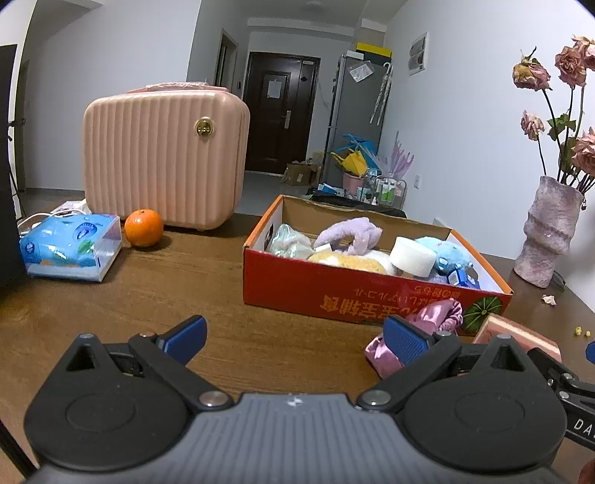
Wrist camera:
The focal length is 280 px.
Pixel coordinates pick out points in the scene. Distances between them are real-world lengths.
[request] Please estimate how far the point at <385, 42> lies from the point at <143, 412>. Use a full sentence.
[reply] The segment joining the point at <385, 42> and the point at <143, 412> has a length of 384.5 centimeters.
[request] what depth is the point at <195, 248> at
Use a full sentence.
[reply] The distance between the lens and the point at <195, 248> is 41.0 centimeters.
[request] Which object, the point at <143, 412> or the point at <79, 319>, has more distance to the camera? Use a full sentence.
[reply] In terms of distance to the camera, between the point at <143, 412> and the point at <79, 319> the larger belongs to the point at <79, 319>.
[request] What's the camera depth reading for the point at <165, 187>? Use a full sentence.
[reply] The point at <165, 187> appears at a camera distance of 41.2 centimeters.
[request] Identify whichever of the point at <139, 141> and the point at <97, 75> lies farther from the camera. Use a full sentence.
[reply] Of the pair the point at <139, 141> and the point at <97, 75>, the one farther out is the point at <97, 75>.
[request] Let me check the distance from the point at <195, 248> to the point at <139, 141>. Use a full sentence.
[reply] A straight line from the point at <195, 248> to the point at <139, 141> would be 20.3 centimeters long.
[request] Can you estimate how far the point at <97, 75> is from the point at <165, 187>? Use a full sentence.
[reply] Measured in 3D, the distance from the point at <165, 187> to the point at <97, 75> is 308.7 centimeters.
